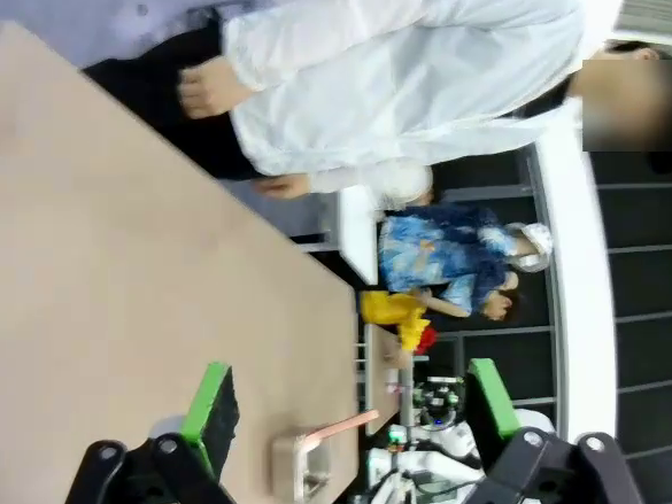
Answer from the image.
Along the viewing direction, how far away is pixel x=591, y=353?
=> 12.8 ft
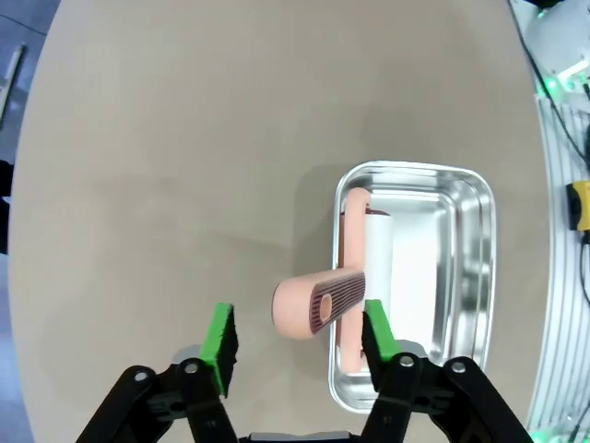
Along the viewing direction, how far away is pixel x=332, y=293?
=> 0.5 ft
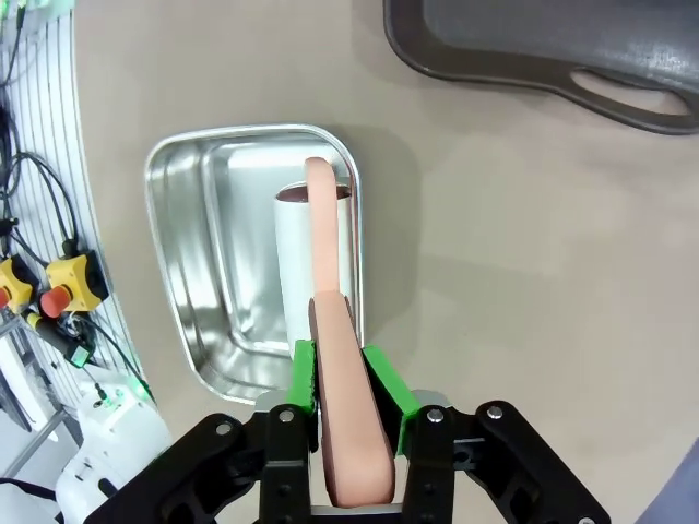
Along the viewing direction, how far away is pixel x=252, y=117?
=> 0.8 ft
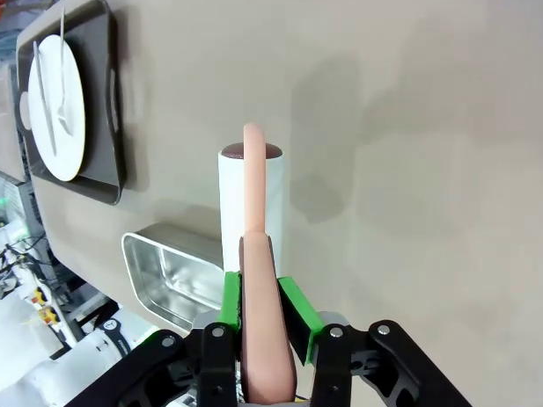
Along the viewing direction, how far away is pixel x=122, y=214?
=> 1.5 ft
